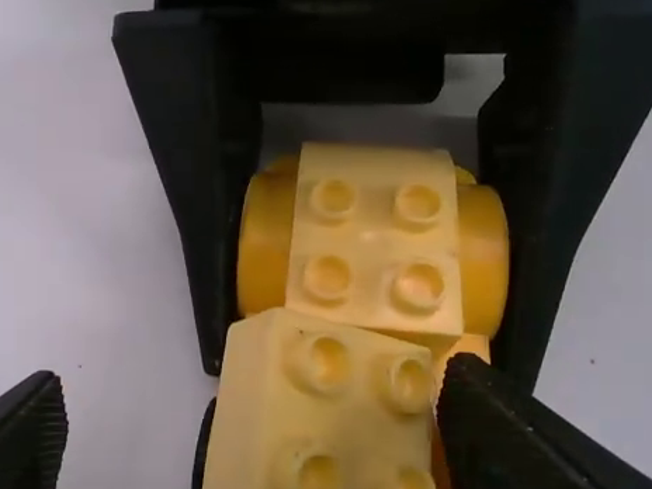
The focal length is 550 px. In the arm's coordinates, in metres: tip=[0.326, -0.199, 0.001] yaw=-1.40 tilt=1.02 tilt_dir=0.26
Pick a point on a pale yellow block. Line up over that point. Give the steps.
Pale yellow block: at (321, 429)
Spot straight below the gripper: (253, 398)
Offset right in the image ~ 0.012 m
Offset up in the image ~ -0.006 m
Image right, in the arm's axes = (cos(yaw), sin(yaw)) = (cos(-1.40), sin(-1.40)) = (0.170, -0.985)
Image up, in the arm's axes = (-sin(yaw), cos(yaw)) = (0.985, 0.170)
Move = offset right * image right + offset up * image up = 0.012 * (0.170, -0.985) + (-0.006) * (0.985, 0.170) = (-0.004, -0.013) m
Target = tip + move = (0.326, -0.199) + (-0.004, -0.013) = (0.322, -0.212) m
Distance to move = sqrt((-0.004)**2 + (-0.013)**2) = 0.014 m
Lined up before moving (within 0.02 m)? 0.014 < 0.02, so yes
